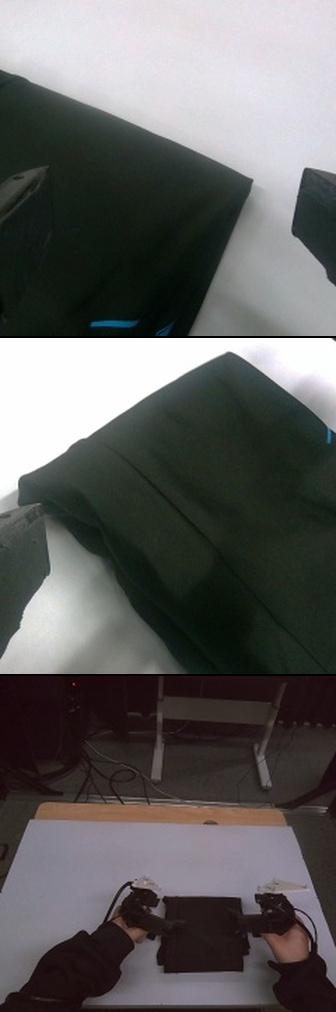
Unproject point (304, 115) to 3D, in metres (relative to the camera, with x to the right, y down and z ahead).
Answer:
(0.085, -0.033, 0.199)

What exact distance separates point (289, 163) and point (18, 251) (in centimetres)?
15.5

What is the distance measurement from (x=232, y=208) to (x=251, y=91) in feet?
0.29

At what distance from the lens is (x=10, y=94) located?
0.18 metres

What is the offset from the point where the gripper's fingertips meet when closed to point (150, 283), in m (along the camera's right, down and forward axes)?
(-0.007, 0.047, 0.028)

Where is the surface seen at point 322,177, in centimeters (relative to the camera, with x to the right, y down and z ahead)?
(4.3, 0.3, 8.9)

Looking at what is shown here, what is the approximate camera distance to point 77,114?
0.18m

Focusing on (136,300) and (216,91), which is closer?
(136,300)

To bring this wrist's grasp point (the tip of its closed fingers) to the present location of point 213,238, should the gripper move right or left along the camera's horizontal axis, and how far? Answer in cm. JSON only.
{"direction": "right", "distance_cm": 2.3}

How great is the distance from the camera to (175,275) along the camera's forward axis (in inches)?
5.69

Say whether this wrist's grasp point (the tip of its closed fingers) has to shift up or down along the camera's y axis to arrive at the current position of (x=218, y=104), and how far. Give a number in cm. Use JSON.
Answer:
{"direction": "up", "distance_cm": 4.9}

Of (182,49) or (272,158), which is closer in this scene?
(272,158)

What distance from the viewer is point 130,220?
0.15 metres

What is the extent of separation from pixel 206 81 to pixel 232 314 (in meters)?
0.15

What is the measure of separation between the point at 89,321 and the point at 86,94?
149 mm

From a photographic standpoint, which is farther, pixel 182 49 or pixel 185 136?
pixel 182 49

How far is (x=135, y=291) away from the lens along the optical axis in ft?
0.45

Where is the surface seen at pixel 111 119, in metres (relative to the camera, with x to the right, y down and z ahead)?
(-0.034, -0.029, 0.182)

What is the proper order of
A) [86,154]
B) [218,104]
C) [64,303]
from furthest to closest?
[218,104]
[86,154]
[64,303]

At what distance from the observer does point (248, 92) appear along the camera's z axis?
8.22 inches

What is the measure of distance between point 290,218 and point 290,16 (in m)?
0.17

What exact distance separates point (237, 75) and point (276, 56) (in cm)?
3.3

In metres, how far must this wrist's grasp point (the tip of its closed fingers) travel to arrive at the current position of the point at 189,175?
0.06

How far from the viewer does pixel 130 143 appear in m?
0.18

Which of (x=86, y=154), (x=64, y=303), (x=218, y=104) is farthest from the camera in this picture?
(x=218, y=104)

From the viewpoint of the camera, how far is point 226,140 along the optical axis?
7.51 inches

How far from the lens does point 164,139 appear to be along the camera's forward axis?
18.1cm
